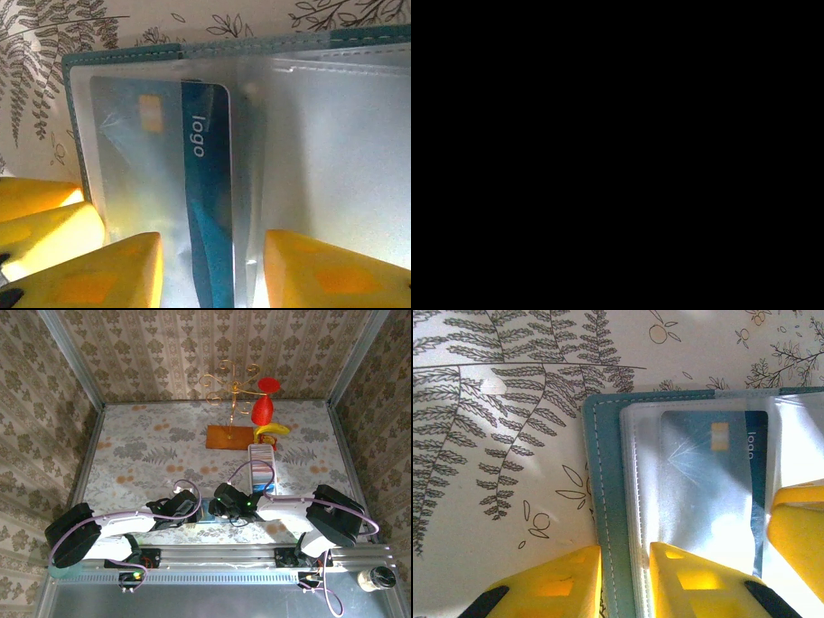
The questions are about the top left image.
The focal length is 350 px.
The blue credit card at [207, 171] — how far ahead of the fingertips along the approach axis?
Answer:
1.6 centimetres
